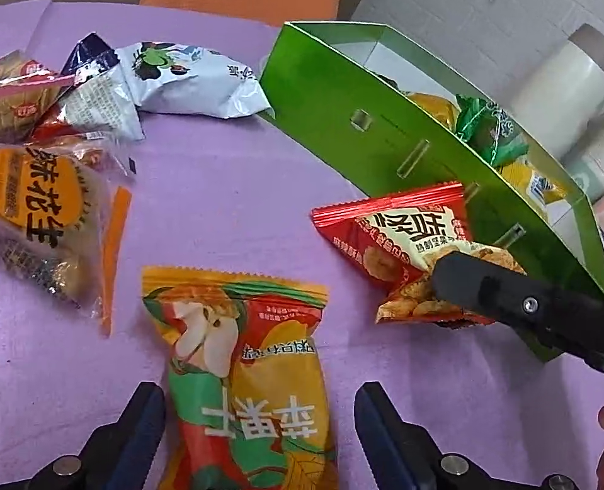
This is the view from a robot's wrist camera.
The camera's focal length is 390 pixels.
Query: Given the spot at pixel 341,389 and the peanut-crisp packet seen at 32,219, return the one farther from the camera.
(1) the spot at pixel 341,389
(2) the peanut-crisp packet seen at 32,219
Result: (1) the spot at pixel 341,389
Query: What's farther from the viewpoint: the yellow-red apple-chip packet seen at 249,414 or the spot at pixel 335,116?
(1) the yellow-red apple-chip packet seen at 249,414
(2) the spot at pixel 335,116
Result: (2) the spot at pixel 335,116
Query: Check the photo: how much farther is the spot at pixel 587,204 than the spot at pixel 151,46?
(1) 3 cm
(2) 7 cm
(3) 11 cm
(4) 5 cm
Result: (3) 11 cm
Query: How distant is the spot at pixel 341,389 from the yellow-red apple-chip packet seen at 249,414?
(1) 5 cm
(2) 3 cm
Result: (1) 5 cm
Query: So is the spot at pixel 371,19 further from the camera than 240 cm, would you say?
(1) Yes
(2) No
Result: (2) No
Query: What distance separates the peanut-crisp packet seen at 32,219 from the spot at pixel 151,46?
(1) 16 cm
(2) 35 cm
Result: (1) 16 cm
